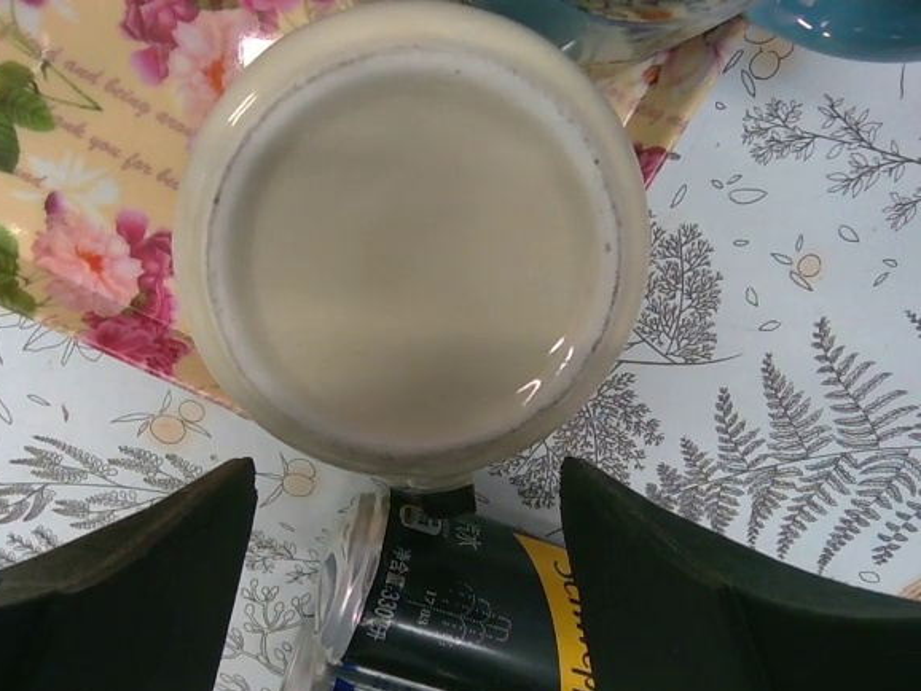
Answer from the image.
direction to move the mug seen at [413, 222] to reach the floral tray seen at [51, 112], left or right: left
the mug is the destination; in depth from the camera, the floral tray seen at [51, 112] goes closer
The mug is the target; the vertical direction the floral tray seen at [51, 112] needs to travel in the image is down.
